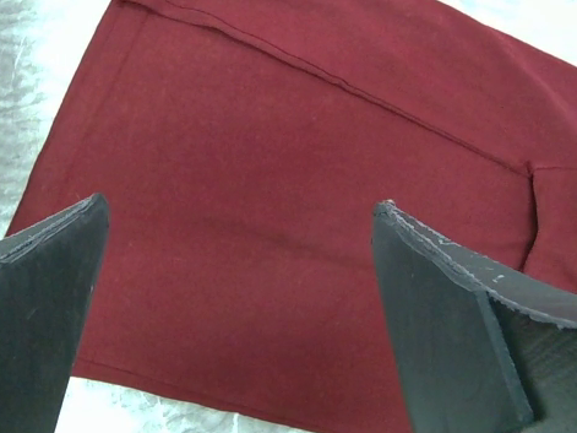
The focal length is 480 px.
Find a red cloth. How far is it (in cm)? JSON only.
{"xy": [265, 90], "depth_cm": 36.7}
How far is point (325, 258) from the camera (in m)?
0.342
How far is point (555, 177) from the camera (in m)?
0.394
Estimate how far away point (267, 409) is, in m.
0.309
